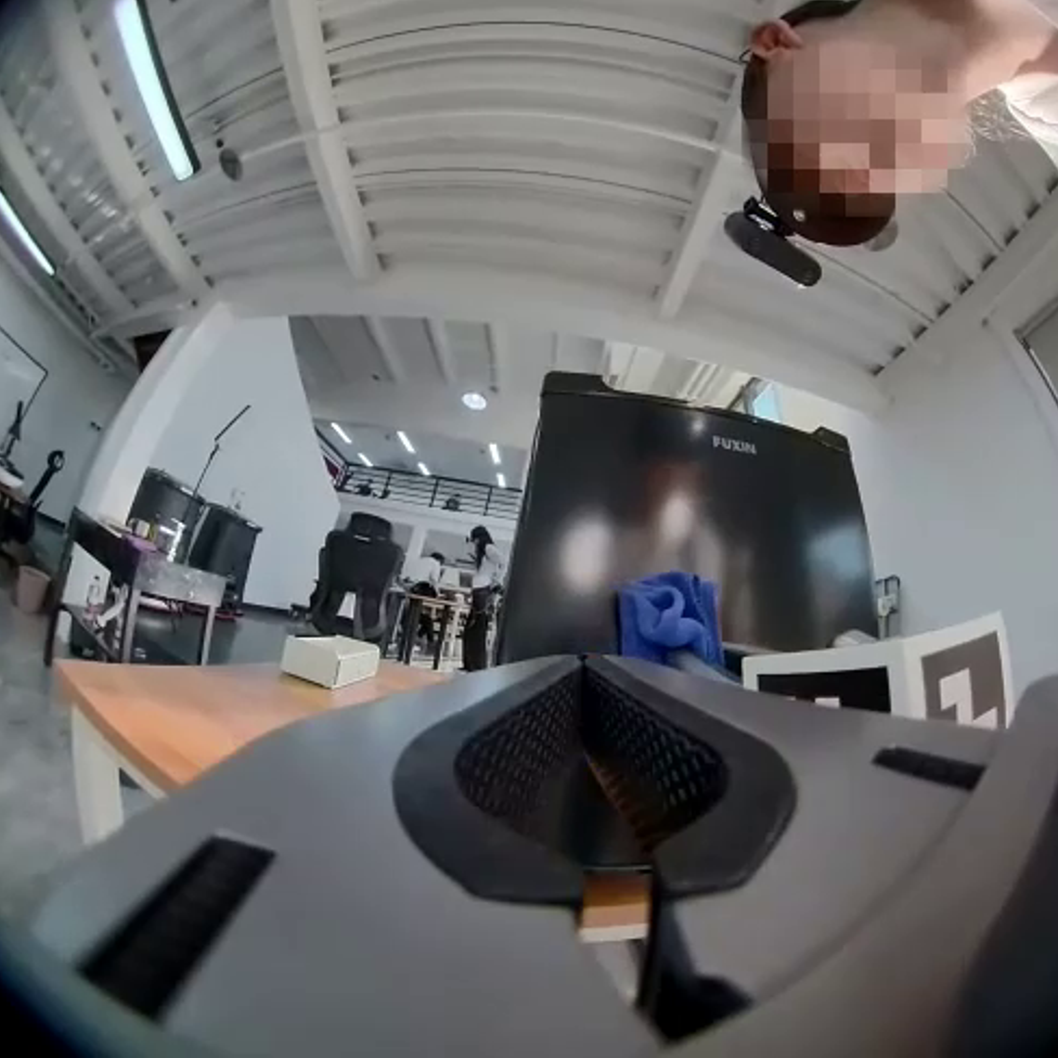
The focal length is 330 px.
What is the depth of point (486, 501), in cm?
541.3
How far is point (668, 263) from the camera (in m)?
1.633
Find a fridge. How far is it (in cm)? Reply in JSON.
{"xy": [681, 532], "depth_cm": 29.1}
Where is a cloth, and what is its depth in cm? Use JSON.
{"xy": [673, 618], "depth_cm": 21.7}
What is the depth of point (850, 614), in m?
0.282
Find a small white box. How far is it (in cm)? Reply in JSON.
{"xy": [328, 657], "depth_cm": 56.4}
